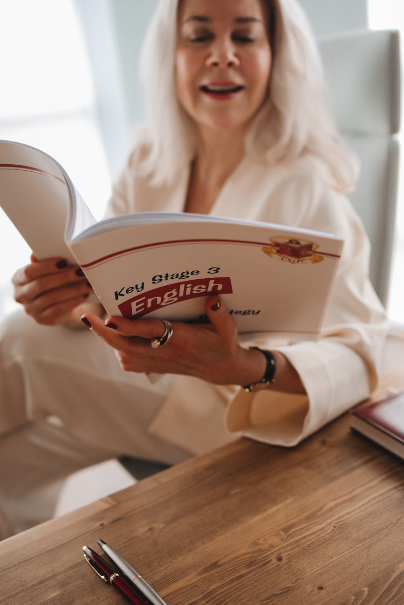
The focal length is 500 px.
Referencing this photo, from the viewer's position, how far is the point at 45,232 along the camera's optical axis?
710mm

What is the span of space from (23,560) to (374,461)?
0.43 m

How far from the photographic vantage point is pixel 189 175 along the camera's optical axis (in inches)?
47.3

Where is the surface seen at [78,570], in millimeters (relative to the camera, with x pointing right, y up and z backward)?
(-128, -277, -516)

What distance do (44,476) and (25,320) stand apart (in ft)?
1.20

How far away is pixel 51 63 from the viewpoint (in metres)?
2.89

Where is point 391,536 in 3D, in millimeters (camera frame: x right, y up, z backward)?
(197, -244, -520)

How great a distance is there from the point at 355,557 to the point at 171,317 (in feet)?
1.09

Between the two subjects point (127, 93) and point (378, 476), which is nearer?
point (378, 476)

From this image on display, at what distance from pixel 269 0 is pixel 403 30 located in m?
0.75

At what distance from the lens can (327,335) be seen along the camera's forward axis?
0.83 m

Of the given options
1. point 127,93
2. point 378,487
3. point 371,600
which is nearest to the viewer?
point 371,600

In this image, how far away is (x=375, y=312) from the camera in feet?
2.82

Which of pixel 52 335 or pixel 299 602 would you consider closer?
pixel 299 602

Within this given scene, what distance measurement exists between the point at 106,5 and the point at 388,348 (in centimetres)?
243

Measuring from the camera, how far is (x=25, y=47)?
2.77 metres

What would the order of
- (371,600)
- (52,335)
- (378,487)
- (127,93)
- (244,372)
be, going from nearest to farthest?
(371,600) < (378,487) < (244,372) < (52,335) < (127,93)

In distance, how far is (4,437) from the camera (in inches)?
42.8

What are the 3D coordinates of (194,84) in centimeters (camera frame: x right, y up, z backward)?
(-2, 46, -105)

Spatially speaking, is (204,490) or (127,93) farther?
(127,93)

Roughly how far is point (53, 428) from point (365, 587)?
0.80 m

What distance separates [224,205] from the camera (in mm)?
1026

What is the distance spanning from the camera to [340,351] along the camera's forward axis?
771mm
